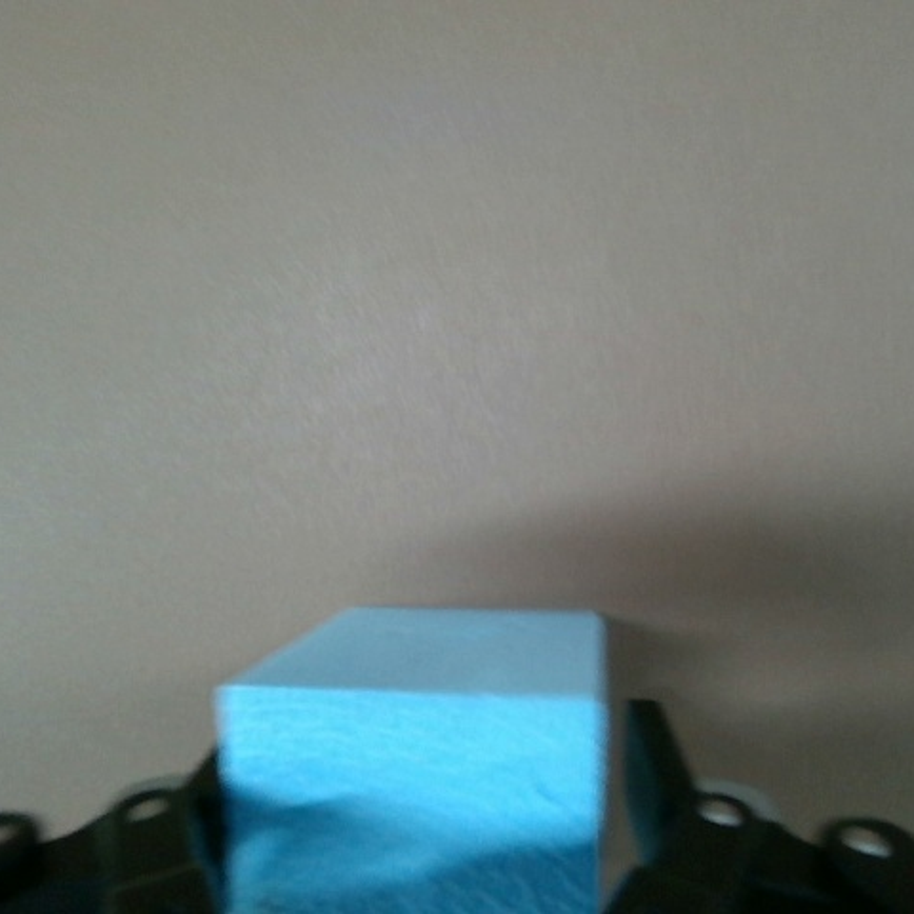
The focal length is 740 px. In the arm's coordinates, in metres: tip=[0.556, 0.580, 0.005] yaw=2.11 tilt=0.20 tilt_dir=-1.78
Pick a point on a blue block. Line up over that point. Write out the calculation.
Blue block: pixel (412, 762)
Spot straight below the gripper: (462, 728)
Offset right in the image ~ 0.004 m
Offset up in the image ~ 0.012 m (measured in the arm's xy plane; from this camera angle, the point appears below the landing spot)
Image right, in the arm's axes = (cos(yaw), sin(yaw)) = (cos(2.11), sin(2.11)) = (-0.513, 0.858)
Image up, in the arm's axes = (-sin(yaw), cos(yaw)) = (-0.858, -0.513)
Move = offset right * image right + offset up * image up = 0.004 * (-0.513, 0.858) + 0.012 * (-0.858, -0.513) = (-0.012, -0.003) m
Goal = tip + move = (0.556, 0.580) + (-0.012, -0.003) = (0.544, 0.577) m
Distance to move = sqrt((-0.012)**2 + (-0.003)**2) = 0.012 m
Lined up already (within 0.02 m)? 0.012 < 0.02, so yes
